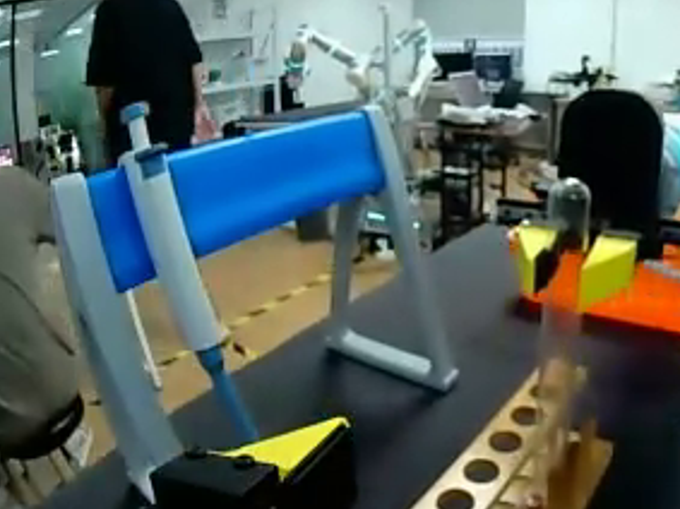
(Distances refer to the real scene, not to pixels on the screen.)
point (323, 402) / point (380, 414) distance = 6.4 cm
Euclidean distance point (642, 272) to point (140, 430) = 52.0 cm
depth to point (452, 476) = 27.9 cm
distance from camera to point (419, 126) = 305.7 cm
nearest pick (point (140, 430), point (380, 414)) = Point (140, 430)
